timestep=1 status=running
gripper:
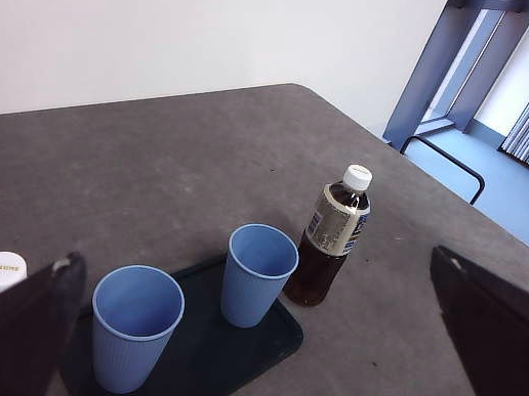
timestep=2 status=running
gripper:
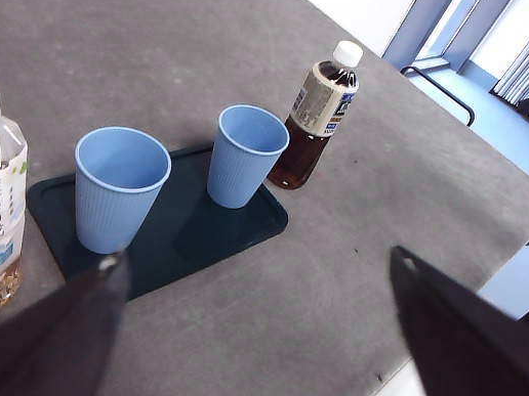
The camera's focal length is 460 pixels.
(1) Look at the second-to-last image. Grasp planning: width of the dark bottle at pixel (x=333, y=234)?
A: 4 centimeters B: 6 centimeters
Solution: B
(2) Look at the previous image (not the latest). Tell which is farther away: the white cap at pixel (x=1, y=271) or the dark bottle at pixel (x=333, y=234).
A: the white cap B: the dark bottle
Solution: B
